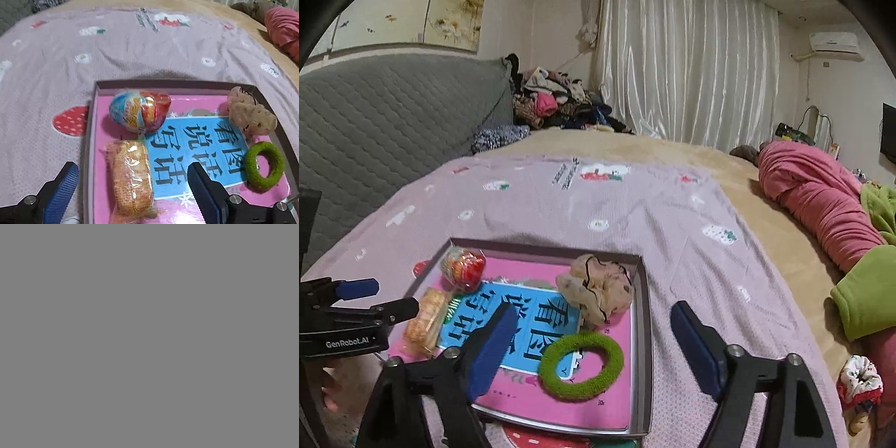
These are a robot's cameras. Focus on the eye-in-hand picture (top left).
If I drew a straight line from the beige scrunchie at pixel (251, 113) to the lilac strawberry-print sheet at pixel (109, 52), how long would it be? Straight line: 29.2 cm.
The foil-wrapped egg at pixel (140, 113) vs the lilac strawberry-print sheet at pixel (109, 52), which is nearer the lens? I'd say the foil-wrapped egg.
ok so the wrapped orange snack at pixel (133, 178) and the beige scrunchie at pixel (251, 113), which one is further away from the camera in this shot It would be the beige scrunchie.
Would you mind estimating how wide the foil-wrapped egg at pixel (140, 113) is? It measures about 7.2 cm.
